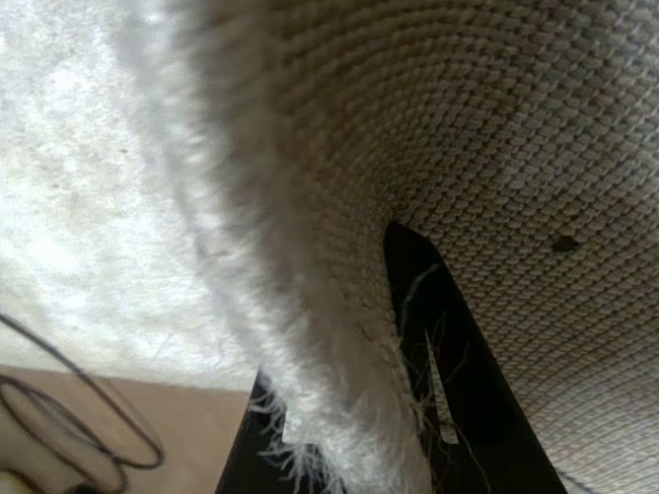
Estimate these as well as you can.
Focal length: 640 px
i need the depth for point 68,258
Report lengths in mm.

~508 millimeters

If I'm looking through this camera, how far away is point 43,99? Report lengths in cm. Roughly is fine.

~40 centimeters

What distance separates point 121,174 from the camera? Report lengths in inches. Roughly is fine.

~16 inches

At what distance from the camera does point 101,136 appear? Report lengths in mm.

~395 millimeters

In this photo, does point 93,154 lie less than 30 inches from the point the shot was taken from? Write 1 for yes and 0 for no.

1

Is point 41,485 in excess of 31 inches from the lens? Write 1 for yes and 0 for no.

1

